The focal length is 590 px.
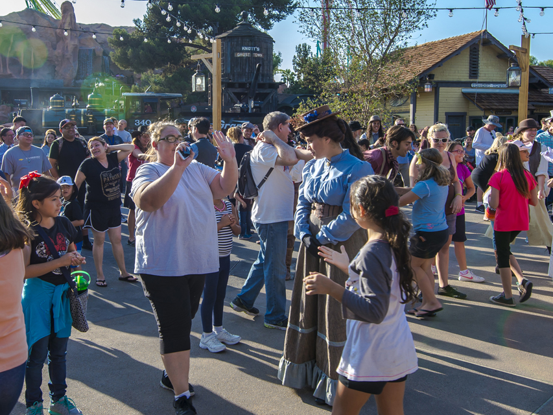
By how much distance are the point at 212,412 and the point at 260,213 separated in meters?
1.90

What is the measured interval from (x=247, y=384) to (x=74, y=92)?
57480 millimetres

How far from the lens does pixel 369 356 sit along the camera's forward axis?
2542mm

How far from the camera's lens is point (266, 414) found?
12.4 feet

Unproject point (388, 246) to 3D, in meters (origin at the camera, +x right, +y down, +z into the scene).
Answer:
(0.47, 0.16, 2.55)

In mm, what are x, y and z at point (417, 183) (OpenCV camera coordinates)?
(1224, -220, 5197)

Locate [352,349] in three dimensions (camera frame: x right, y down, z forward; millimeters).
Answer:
(321, 602, 2604)

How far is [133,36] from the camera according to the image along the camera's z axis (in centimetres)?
4245

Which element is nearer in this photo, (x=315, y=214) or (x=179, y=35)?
(x=315, y=214)

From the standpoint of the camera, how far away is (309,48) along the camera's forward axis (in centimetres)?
2553

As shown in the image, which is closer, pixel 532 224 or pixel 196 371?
pixel 196 371

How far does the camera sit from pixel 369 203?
101 inches

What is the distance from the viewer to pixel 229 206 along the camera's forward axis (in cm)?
522

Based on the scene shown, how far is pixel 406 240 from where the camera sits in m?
2.65

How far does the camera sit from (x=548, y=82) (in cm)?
2502

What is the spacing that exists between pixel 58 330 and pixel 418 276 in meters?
3.12

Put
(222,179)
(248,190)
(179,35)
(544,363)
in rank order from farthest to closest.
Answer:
(179,35) → (248,190) → (544,363) → (222,179)

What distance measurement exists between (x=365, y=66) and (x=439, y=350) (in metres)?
14.1

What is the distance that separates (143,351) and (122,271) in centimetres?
206

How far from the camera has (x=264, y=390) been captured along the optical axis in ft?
13.5

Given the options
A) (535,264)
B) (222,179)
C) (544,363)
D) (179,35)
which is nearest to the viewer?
(222,179)

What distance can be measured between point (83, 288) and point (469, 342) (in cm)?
324

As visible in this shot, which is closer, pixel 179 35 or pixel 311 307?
pixel 311 307
